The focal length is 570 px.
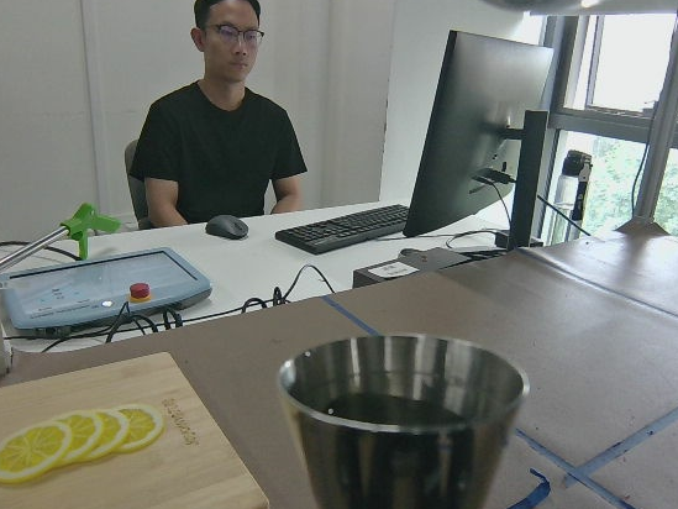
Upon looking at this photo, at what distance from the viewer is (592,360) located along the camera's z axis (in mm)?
653

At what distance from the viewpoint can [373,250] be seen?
127.5 cm

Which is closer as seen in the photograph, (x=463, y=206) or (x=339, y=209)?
(x=463, y=206)

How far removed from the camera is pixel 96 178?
94.79 inches

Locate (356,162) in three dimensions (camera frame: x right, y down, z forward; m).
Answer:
(0.075, -0.399, 2.493)

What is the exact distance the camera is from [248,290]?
1.025 meters

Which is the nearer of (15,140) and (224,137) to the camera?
(224,137)

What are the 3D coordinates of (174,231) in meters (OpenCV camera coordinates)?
(-0.374, -0.052, 1.315)

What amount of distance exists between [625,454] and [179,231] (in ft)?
3.447

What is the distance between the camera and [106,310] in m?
0.864

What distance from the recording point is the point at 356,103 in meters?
2.427

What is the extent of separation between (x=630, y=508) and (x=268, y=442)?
29.0 cm

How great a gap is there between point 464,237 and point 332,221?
1.062ft

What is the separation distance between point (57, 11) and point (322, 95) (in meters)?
1.083

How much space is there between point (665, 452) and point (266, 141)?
1470 mm

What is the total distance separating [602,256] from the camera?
1.004 meters

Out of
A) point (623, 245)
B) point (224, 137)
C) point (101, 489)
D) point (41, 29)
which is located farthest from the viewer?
point (41, 29)

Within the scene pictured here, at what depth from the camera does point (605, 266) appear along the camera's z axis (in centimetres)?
95.6

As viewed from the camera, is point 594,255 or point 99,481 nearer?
point 99,481

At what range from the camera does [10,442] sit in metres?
0.433

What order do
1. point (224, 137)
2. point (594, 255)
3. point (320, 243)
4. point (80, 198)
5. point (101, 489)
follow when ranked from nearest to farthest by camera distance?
1. point (101, 489)
2. point (594, 255)
3. point (320, 243)
4. point (224, 137)
5. point (80, 198)

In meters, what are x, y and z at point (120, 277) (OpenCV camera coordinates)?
(-0.372, 0.039, 0.985)

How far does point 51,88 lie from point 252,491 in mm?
2226
